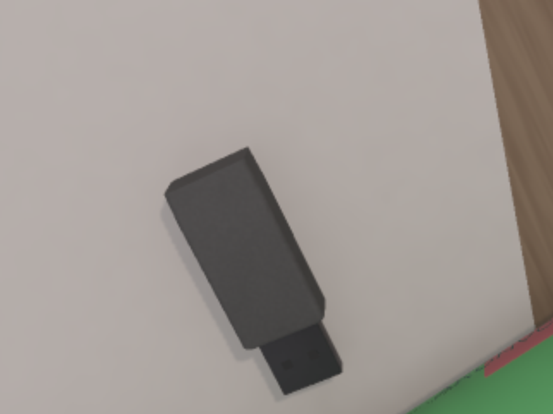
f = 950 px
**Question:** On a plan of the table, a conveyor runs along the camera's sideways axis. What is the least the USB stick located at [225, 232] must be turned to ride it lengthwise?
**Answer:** 64°

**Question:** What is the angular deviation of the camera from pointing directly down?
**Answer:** 18°

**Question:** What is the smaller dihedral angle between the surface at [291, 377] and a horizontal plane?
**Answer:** 0°

